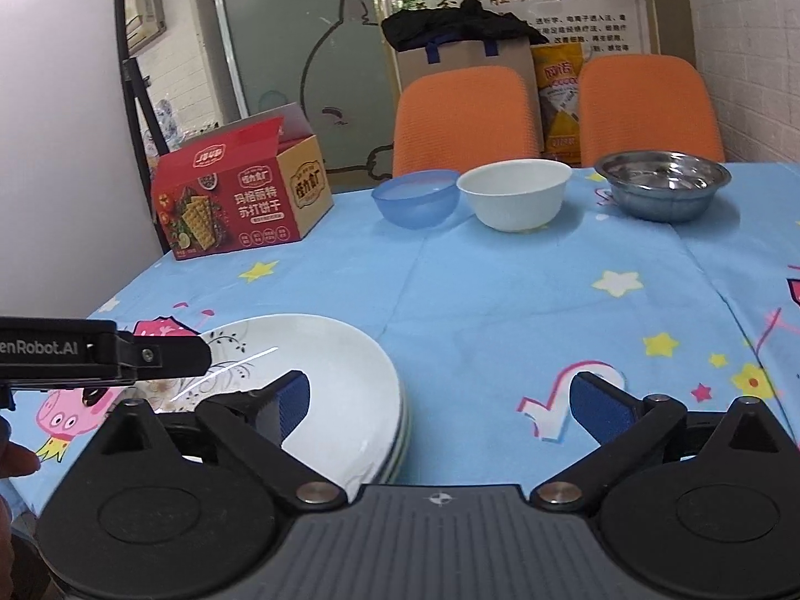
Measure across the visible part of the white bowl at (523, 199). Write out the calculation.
Real size ≈ 8.8 cm
Edge pixels: (469, 201), (564, 189)
Size in the image = √((564 - 469)² + (201 - 189)²) = 96 px
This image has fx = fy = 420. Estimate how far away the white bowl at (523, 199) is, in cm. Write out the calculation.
Depth = focal length × real size / size in the image = 420 × 8.8 / 96 = 38.5 cm
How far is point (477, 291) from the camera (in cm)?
31.4
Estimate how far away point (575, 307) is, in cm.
27.3
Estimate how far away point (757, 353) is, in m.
0.189
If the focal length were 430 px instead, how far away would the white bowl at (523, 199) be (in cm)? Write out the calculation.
Depth = focal length × real size / size in the image = 430 × 8.8 / 96 = 39.4 cm
